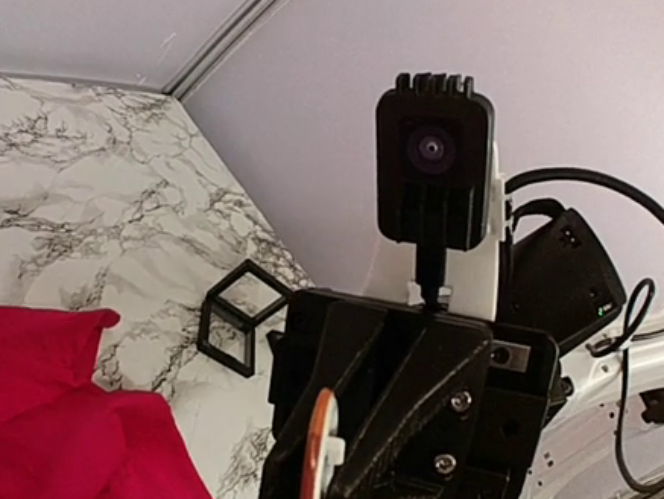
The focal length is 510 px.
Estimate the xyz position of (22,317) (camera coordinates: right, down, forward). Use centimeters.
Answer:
(-22.6, 4.8, 32.5)

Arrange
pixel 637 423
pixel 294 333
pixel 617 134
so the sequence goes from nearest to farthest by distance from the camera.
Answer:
pixel 294 333 < pixel 637 423 < pixel 617 134

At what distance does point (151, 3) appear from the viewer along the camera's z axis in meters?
0.609

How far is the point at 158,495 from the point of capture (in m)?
0.334

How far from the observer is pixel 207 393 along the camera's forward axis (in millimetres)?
459

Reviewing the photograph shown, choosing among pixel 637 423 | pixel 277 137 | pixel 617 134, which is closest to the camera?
pixel 637 423

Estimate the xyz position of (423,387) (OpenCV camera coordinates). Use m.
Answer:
(0.024, 0.036, 0.130)

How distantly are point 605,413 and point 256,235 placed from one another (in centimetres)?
51.5

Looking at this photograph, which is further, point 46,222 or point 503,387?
point 46,222

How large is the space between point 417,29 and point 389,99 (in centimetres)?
64.1

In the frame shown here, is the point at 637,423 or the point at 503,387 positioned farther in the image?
the point at 637,423

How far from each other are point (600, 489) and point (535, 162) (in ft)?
1.838

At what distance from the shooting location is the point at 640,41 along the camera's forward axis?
2.006 ft

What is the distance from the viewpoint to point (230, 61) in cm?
82.0

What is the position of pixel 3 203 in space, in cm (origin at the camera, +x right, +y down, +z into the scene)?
(-28.9, -4.4, 38.9)

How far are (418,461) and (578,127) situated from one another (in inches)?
25.75

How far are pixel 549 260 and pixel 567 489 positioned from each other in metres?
0.732

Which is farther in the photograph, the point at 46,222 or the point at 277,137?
the point at 277,137

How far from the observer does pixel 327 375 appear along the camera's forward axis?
13.5 cm

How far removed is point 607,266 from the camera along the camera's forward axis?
8.57 inches

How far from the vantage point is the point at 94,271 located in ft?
1.436

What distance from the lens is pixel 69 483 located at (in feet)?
0.828
